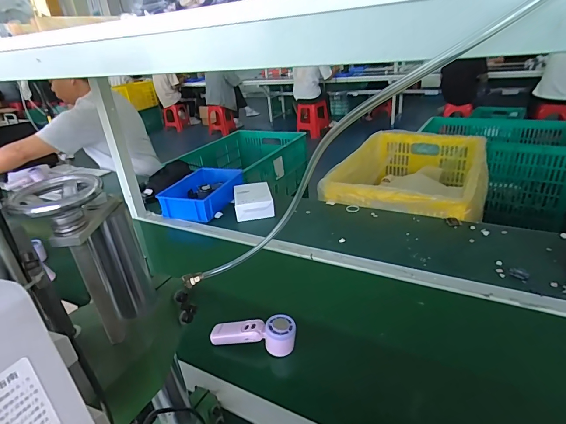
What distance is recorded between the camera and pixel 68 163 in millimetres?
1688

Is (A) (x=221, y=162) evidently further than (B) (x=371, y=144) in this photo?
Yes

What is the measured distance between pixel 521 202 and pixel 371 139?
698 millimetres

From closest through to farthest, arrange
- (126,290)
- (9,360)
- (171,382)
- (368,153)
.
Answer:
(9,360) → (126,290) → (171,382) → (368,153)

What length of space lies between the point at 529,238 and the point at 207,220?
0.920m

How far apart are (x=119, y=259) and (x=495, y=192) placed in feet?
5.558

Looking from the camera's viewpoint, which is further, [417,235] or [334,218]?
[334,218]

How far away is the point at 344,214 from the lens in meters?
1.099

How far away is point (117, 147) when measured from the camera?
109.3 centimetres

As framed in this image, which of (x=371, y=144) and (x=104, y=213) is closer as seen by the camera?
(x=104, y=213)

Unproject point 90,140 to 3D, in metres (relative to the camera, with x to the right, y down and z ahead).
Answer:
(-0.921, -0.344, 1.653)

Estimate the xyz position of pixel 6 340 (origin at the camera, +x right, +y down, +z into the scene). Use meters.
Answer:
(-0.122, 0.057, 0.153)

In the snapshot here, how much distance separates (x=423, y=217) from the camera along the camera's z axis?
1.053 metres

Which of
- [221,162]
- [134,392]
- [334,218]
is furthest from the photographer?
[221,162]

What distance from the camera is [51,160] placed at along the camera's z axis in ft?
5.597

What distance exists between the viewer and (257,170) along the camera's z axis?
4.891 ft

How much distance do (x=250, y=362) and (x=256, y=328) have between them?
0.080m

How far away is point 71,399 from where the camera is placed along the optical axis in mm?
178

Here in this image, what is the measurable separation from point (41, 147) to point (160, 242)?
2.562 feet

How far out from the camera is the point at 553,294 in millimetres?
723

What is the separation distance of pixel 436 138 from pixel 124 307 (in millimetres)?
1437

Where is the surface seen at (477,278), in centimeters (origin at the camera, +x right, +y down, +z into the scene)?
(44.5, 15.3, 79.2)

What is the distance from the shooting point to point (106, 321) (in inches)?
12.79
